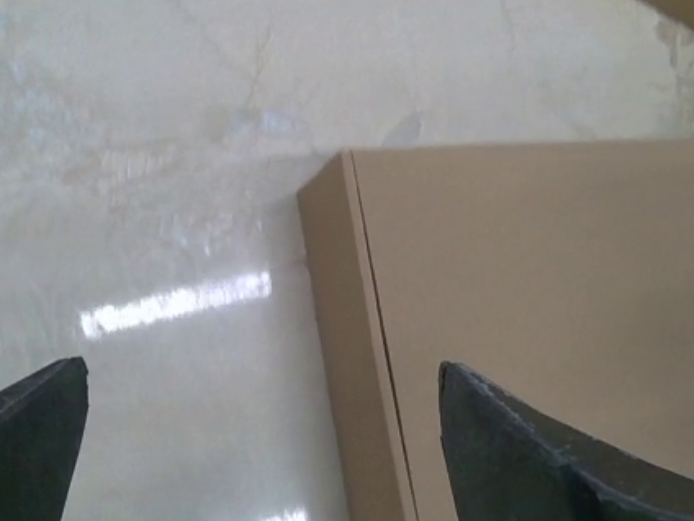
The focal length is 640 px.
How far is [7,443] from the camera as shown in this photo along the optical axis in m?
0.10

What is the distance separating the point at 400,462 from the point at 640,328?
148 mm

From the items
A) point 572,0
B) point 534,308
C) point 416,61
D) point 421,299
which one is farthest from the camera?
point 572,0

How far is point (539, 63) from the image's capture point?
0.42 m

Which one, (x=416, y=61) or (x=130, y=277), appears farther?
(x=416, y=61)

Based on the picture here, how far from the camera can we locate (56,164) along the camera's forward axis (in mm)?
288

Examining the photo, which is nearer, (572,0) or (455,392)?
(455,392)

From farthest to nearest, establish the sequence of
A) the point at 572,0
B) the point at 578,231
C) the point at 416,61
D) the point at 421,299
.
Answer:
the point at 572,0 → the point at 416,61 → the point at 578,231 → the point at 421,299

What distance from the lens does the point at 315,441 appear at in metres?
0.31

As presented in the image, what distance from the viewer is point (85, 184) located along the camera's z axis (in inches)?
11.50

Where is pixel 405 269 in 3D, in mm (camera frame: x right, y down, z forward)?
(25, 4, 280)

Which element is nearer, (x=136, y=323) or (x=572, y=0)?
(x=136, y=323)

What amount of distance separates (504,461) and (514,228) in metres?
0.21

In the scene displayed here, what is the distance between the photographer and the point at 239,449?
29.6 centimetres

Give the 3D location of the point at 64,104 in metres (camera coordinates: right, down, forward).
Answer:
(-0.135, -0.075, 0.296)

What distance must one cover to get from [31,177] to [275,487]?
0.603ft

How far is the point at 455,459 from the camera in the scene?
5.24 inches

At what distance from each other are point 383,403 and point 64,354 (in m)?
0.14

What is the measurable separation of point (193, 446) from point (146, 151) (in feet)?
0.47

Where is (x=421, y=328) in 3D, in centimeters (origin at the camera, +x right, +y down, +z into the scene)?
(3.1, 2.9, 27.7)

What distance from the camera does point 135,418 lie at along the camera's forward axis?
279 mm

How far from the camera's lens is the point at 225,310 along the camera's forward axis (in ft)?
1.01

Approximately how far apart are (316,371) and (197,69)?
6.57 inches
